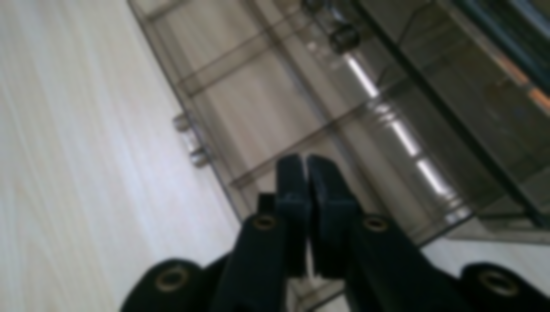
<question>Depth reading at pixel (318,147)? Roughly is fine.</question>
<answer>Roughly 173 mm</answer>
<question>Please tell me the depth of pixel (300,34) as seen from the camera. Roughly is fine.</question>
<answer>Roughly 192 mm</answer>
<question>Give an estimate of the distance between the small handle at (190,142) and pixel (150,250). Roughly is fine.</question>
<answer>Roughly 69 mm</answer>
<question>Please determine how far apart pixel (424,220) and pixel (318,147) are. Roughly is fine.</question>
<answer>Roughly 72 mm</answer>
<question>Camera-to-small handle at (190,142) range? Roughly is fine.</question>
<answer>Roughly 169 mm</answer>
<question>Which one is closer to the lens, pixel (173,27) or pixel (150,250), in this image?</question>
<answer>Pixel (150,250)</answer>
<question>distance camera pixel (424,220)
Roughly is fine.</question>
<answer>Roughly 156 mm</answer>
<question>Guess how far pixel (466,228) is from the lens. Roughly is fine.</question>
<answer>Roughly 147 mm</answer>
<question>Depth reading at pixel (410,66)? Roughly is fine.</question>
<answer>Roughly 108 mm</answer>
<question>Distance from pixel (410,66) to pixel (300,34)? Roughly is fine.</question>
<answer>Roughly 103 mm</answer>
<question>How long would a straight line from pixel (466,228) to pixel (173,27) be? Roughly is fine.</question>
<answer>Roughly 228 mm</answer>
